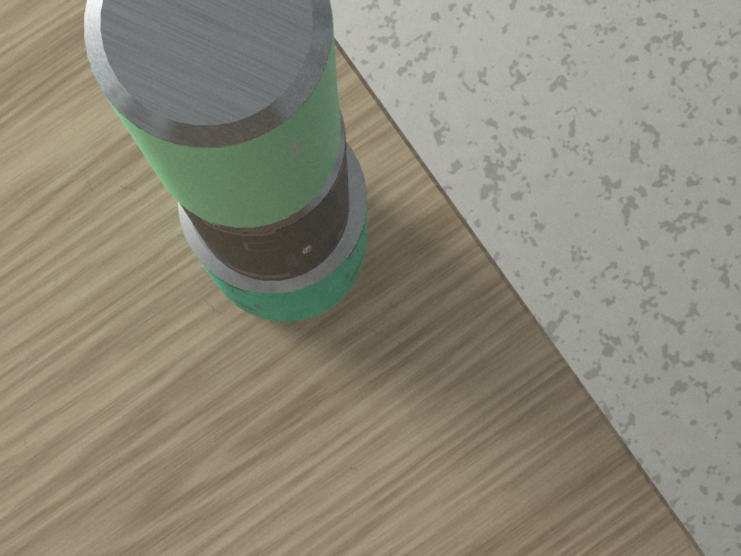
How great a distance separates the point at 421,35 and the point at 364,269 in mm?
713

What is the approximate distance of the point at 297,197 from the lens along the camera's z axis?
0.520m

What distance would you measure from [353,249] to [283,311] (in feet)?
0.231

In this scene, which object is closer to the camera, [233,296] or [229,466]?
[233,296]

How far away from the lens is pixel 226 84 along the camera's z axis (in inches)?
16.28

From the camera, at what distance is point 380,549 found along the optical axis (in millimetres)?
790

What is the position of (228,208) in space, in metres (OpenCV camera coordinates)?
(-0.036, -0.018, 0.504)

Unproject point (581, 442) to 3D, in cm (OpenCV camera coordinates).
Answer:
(8.5, 6.6, 79.4)

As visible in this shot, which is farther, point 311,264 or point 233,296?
point 233,296

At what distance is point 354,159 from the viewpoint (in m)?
0.686

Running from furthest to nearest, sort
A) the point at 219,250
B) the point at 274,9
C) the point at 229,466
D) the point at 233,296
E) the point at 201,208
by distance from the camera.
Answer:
the point at 229,466 > the point at 233,296 > the point at 219,250 > the point at 201,208 > the point at 274,9

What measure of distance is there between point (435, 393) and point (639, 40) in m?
0.752

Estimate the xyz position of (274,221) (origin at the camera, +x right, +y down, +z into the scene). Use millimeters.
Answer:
(-26, -15, 540)

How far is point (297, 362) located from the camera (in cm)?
79.8

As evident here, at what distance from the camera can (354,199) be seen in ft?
2.237

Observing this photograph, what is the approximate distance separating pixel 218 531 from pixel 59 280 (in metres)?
0.121

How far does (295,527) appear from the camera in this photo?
0.791 m

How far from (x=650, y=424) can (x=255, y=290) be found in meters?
0.822

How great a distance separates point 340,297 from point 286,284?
107mm

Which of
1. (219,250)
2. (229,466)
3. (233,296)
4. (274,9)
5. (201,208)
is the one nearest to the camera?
(274,9)

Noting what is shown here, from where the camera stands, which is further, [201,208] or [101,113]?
[101,113]

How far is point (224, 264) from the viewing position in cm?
67.2

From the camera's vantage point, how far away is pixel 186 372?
0.797 meters
